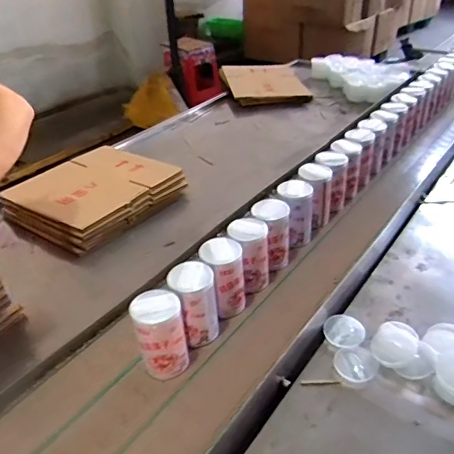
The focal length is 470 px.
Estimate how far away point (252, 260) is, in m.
0.772
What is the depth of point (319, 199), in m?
0.932
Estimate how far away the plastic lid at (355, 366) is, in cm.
72.3
